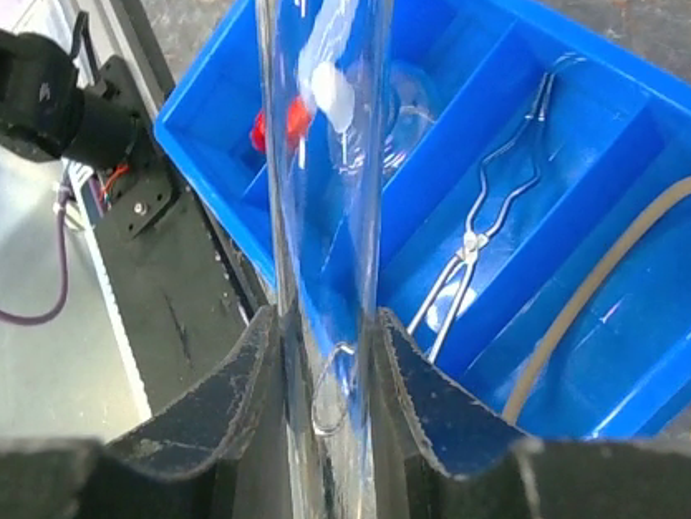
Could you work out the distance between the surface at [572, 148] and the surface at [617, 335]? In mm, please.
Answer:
105
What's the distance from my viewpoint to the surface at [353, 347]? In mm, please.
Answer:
120
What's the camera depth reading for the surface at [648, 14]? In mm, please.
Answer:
356
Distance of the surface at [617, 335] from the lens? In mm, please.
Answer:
329
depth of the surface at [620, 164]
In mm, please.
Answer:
312
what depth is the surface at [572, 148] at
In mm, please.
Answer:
358
